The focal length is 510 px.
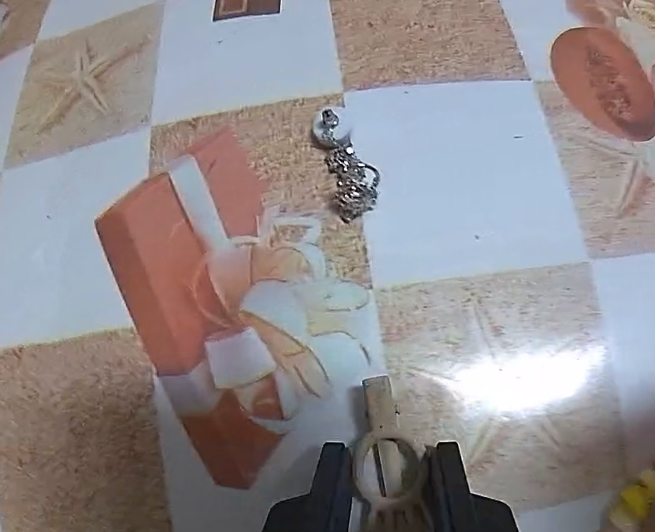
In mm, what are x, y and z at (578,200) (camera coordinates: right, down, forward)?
(75, -22, 142)

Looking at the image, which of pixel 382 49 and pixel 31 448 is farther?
pixel 382 49

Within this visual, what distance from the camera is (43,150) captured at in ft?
0.532

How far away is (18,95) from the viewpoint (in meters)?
0.173

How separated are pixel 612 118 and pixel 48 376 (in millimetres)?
199

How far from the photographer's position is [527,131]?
0.150m

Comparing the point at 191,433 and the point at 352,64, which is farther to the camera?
the point at 352,64

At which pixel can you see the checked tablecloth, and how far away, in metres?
[411,7], 0.170 metres

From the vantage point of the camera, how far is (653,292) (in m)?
0.131

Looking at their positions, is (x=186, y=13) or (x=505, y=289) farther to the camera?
(x=186, y=13)

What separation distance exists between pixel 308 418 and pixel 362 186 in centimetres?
6.6

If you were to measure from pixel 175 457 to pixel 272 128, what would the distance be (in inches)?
3.95

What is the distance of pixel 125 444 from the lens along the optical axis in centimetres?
12.9

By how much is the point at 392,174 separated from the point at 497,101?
4.5cm

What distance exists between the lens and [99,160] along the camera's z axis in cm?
15.8

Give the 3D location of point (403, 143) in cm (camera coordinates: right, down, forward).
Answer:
(2.2, -3.7, 15.1)

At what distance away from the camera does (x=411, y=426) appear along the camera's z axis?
0.125 m

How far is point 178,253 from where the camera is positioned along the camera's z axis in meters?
0.145
